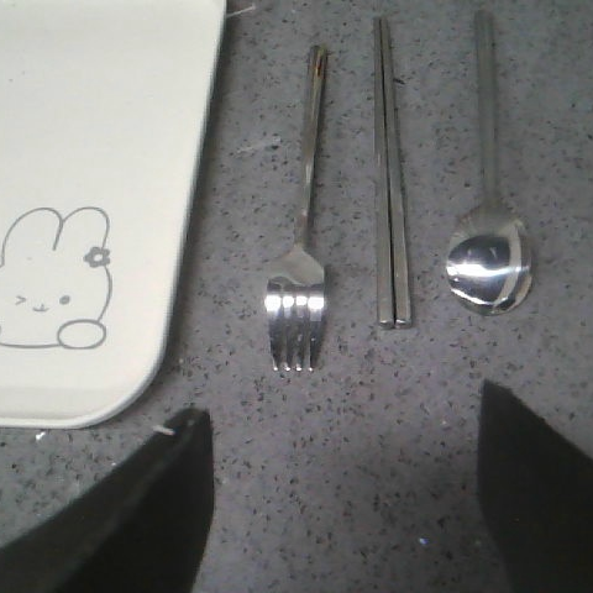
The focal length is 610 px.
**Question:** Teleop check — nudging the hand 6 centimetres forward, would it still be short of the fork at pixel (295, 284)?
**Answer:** yes

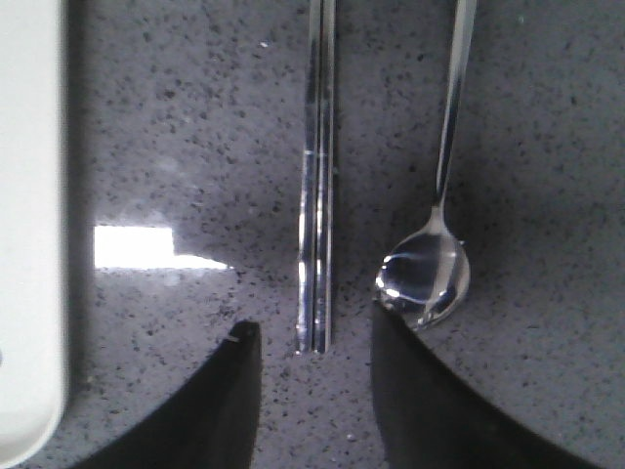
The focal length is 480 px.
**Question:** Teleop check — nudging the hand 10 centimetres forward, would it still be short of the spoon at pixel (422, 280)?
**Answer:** no

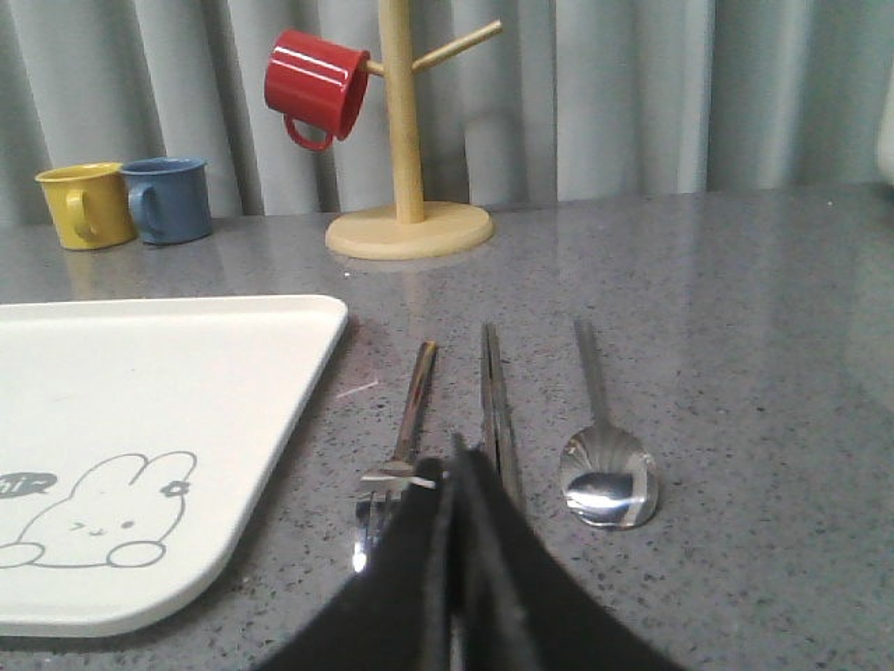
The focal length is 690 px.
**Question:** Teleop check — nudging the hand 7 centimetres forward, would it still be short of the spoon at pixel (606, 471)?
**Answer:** yes

